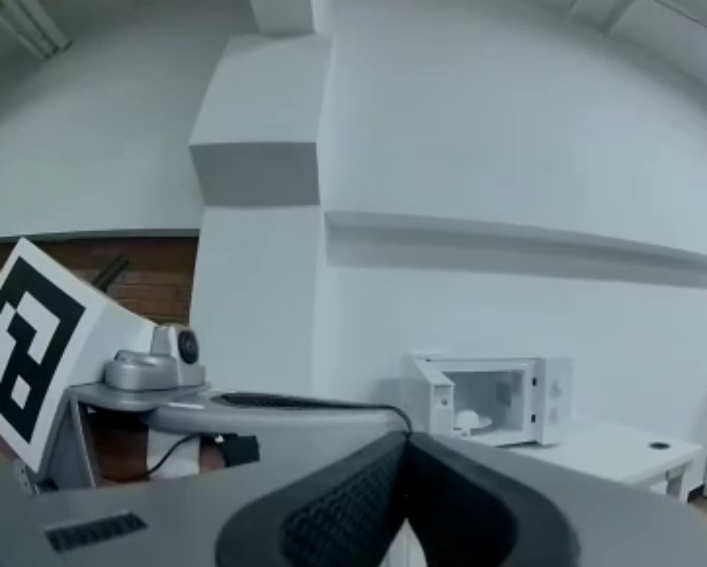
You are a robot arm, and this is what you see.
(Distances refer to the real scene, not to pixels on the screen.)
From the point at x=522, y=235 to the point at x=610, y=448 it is 81 cm.
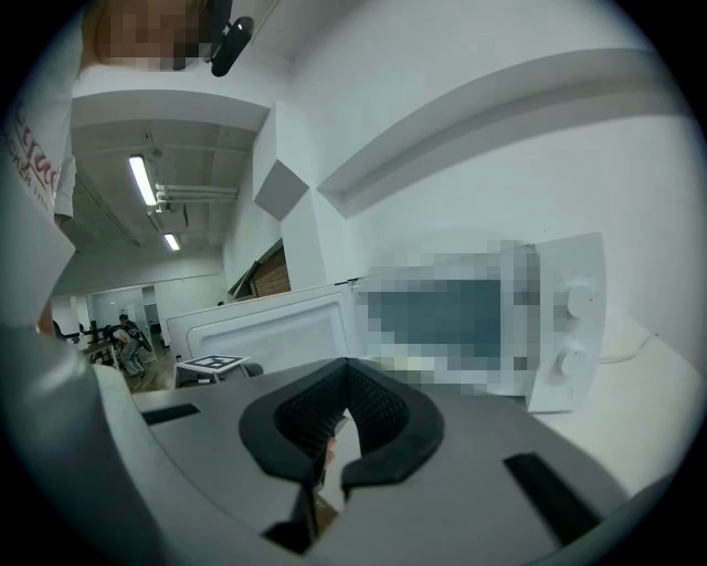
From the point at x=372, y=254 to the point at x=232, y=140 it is 246 cm.
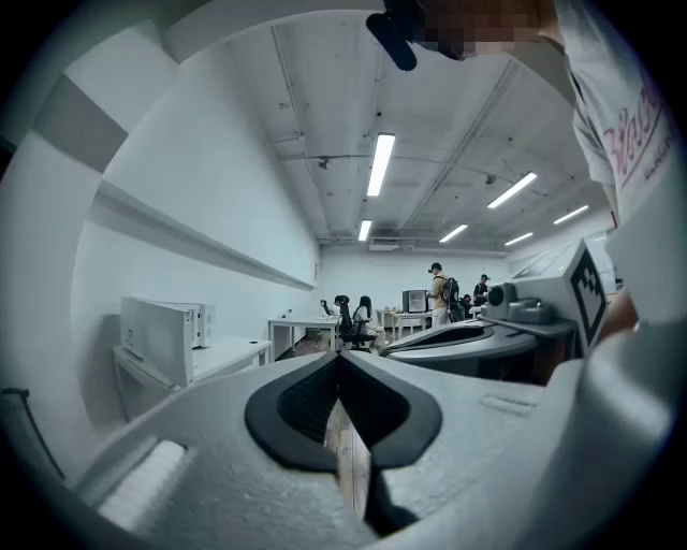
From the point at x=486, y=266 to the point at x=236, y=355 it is 699 cm.
